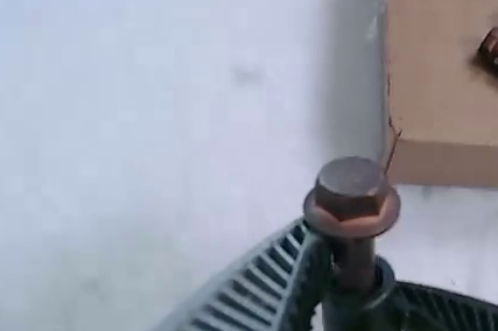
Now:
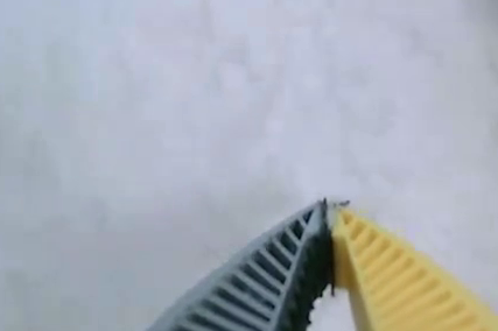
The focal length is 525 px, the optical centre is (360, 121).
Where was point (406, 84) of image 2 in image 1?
hidden
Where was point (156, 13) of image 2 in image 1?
[10, 225]
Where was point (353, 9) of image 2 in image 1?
[207, 210]
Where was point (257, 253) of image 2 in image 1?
on the gripper
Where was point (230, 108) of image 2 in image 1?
[79, 323]
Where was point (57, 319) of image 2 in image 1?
out of view
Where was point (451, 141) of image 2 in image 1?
out of view
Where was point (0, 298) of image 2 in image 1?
out of view
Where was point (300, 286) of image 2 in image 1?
on the gripper
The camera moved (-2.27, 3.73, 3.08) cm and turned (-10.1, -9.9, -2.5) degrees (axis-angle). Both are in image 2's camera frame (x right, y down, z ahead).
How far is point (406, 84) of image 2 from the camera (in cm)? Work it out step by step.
In image 1: hidden, so can't triangulate
Estimated depth ≈ 18.5 cm
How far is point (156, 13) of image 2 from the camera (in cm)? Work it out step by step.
In image 1: (10, 225)
Lens distortion: small
With the camera's turn undone = (10, 225) rotated by (10.1, 9.9, 2.5) degrees = (131, 114)
Shift in y = 114 − 13 = 101 px
Pixels from centre = 114 − 121 = -7 px
Depth = (focal length × move down − pixels from centre × move ahead) / shift = (525 × 3.73 − (-7) × 3.08) / 101 = (1958.25 − (-21.56)) / 101 = 1979.81 / 101 = 19.6 cm
